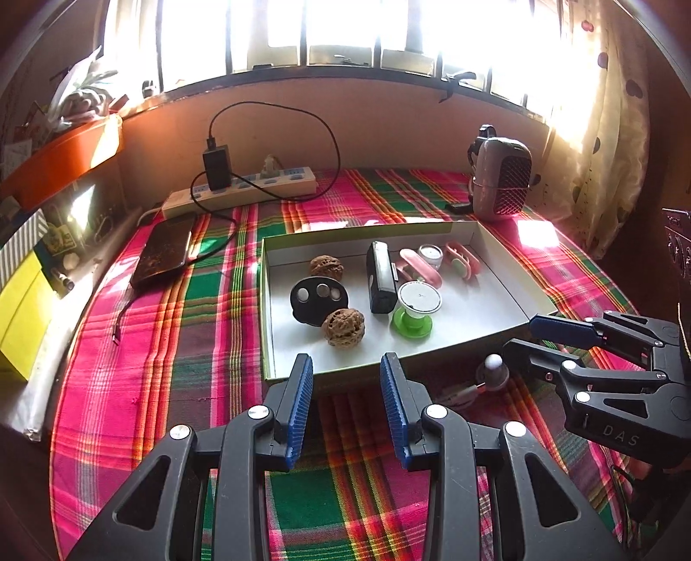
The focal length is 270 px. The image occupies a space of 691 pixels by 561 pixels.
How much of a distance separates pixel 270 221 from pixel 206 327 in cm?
17.6

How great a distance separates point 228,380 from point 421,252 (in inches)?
8.14

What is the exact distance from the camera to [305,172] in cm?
40.8

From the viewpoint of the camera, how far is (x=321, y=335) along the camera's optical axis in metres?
0.202

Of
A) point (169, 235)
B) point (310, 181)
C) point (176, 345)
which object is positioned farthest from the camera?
point (310, 181)

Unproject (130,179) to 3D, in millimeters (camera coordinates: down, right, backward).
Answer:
(-231, -436, -370)

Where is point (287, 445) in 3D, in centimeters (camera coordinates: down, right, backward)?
(4.6, -1.7, -6.9)

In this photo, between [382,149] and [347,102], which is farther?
[382,149]

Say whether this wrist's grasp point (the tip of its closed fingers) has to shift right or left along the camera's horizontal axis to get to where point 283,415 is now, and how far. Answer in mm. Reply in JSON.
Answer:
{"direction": "left", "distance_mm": 20}

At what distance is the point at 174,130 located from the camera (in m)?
0.352

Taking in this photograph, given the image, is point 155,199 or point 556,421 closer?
point 556,421

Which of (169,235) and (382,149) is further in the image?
(382,149)

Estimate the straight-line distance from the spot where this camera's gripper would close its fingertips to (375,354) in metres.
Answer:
0.065

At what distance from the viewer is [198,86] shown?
0.316 m

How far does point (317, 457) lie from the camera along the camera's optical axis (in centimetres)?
13.8

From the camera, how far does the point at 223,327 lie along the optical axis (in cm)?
20.6

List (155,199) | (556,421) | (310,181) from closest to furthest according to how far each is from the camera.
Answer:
1. (556,421)
2. (310,181)
3. (155,199)

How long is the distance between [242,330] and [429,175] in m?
0.486

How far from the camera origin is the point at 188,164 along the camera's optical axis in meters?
0.405

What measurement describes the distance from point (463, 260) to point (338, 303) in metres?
0.138

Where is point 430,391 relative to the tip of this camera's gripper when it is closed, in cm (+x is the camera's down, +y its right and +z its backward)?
(3.3, 6.0, -3.9)

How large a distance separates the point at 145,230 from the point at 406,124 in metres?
0.526

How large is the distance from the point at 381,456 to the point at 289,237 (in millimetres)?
197

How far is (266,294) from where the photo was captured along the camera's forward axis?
0.209m

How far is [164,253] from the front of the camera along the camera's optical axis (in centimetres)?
26.2

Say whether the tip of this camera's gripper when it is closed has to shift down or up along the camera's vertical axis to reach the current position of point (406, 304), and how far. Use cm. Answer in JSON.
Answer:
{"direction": "up", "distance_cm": 2.7}

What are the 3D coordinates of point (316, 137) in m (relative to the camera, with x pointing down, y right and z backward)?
(-0.300, -0.056, -0.445)
